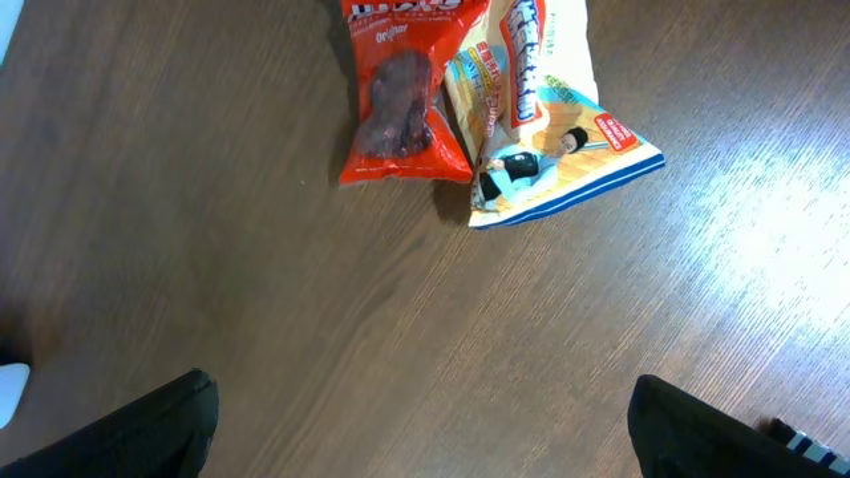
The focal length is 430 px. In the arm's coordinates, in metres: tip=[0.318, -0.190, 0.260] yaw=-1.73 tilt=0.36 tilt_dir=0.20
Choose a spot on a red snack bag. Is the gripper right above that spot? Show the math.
Red snack bag: at (408, 33)
Spot straight below the gripper: (465, 250)
Gap right in the picture ≈ -0.038 m
Gap up in the picture ≈ 0.154 m
Picture right, in the arm's axes = (cos(yaw), sin(yaw)) = (cos(-1.73), sin(-1.73)) = (-0.159, -0.987)
Picture up, in the arm's axes = (-sin(yaw), cos(yaw)) = (0.987, -0.159)
Move = gap right × picture right + gap up × picture up = -0.038 × (-0.159, -0.987) + 0.154 × (0.987, -0.159) = (0.158, 0.013) m
Target = tip + move = (0.318, -0.190) + (0.158, 0.013) = (0.476, -0.177) m
Length of the move = √(0.158² + 0.013²) = 0.159 m
Lined up (within 0.02 m)? 0.159 ≥ 0.02, so no
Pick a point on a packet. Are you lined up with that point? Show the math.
Packet: at (555, 153)
Spot straight below the gripper: (465, 250)
Gap right in the picture ≈ 0.062 m
Gap up in the picture ≈ 0.074 m
Picture right, in the arm's axes = (cos(yaw), sin(yaw)) = (cos(-1.73), sin(-1.73)) = (-0.159, -0.987)
Picture up, in the arm's axes = (-sin(yaw), cos(yaw)) = (0.987, -0.159)
Move = gap right × picture right + gap up × picture up = 0.062 × (-0.159, -0.987) + 0.074 × (0.987, -0.159) = (0.063, -0.073) m
Target = tip + move = (0.318, -0.190) + (0.063, -0.073) = (0.381, -0.263) m
Length of the move = √(0.063² + (-0.073)²) = 0.096 m
Lined up (within 0.02 m)? 0.096 ≥ 0.02, so no
